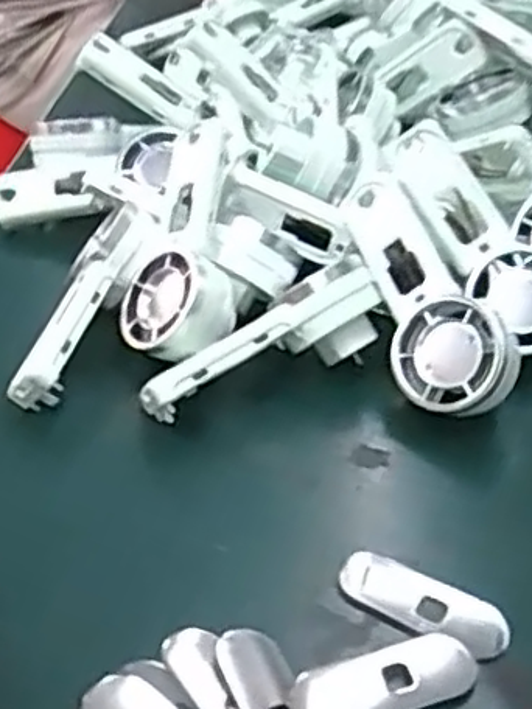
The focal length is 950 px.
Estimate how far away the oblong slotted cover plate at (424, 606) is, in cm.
27.1
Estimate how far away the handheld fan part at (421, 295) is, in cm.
33.8
